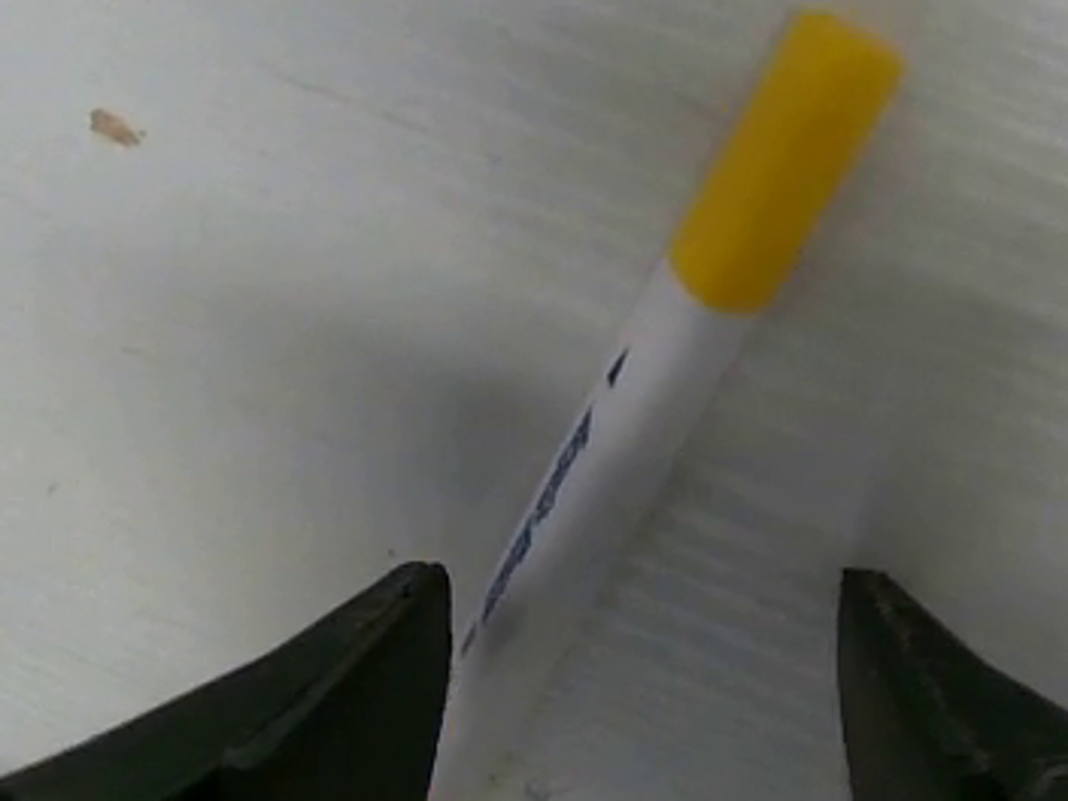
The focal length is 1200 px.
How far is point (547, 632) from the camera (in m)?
0.162
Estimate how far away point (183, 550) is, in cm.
16.8
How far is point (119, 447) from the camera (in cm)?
16.2
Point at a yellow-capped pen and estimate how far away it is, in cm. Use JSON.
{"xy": [796, 147], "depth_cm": 12.4}
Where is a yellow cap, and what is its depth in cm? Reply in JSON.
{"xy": [829, 86], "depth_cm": 12.1}
